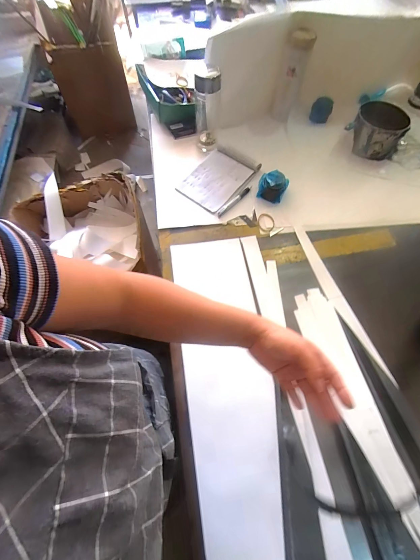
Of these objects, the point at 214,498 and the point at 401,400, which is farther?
the point at 401,400

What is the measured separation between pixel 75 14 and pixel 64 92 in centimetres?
43.8

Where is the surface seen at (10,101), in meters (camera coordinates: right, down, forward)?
(-0.942, -0.841, 1.234)

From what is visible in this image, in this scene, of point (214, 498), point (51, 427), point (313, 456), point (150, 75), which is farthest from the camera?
point (150, 75)

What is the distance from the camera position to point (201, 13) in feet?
4.617

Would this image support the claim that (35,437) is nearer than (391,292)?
Yes

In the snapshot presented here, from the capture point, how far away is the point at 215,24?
1.233m

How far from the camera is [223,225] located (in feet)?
2.152

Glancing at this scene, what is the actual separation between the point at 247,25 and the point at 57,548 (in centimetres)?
94.9

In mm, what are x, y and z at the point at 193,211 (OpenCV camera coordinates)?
(-41, -175, 666)

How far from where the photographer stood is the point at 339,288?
59.9 cm

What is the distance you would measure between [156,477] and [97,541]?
86 millimetres

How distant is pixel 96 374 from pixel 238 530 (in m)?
0.373

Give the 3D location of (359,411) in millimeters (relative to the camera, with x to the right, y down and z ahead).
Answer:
(254, 223, 443)

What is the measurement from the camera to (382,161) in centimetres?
75.6

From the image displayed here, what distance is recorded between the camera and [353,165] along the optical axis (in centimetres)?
76.5

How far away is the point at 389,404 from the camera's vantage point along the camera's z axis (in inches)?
18.67

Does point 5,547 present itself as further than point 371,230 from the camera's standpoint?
No

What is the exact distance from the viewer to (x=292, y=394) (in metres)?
0.392

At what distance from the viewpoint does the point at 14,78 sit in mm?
1468

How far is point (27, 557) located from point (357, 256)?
68.7 cm

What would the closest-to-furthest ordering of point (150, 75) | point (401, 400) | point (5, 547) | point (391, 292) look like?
point (5, 547), point (401, 400), point (391, 292), point (150, 75)

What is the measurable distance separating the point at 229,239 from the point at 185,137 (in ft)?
1.356
